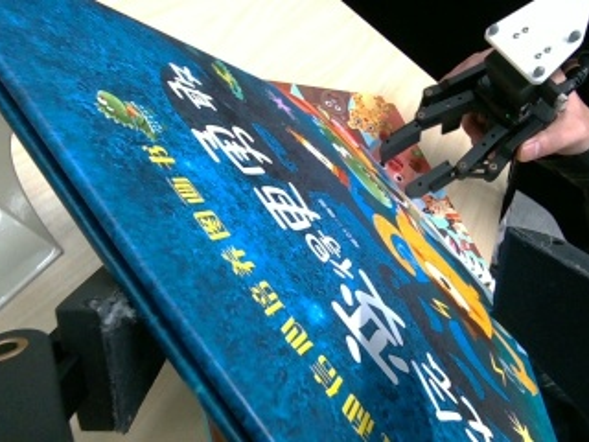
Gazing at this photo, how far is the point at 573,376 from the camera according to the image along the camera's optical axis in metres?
0.074

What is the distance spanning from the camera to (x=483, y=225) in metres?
0.424

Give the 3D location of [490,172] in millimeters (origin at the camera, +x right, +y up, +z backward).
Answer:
(151, 37, -301)

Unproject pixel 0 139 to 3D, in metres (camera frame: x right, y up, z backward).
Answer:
(-0.179, 0.050, -0.246)

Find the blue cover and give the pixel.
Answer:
[286, 240]

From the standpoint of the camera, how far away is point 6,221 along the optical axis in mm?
223

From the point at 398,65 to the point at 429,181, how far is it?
0.291 metres

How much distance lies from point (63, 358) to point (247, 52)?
0.389 m

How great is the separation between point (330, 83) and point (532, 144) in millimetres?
220

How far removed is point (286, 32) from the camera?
1.491 ft

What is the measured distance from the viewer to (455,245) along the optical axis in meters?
0.329

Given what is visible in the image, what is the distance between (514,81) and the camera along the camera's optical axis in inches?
11.05

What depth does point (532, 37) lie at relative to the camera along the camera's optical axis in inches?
10.32

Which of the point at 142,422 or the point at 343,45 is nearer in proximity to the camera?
the point at 142,422

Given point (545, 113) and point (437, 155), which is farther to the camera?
point (437, 155)

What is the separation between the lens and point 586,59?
0.934ft

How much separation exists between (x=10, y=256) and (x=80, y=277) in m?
0.036

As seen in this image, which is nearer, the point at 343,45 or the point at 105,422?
the point at 105,422
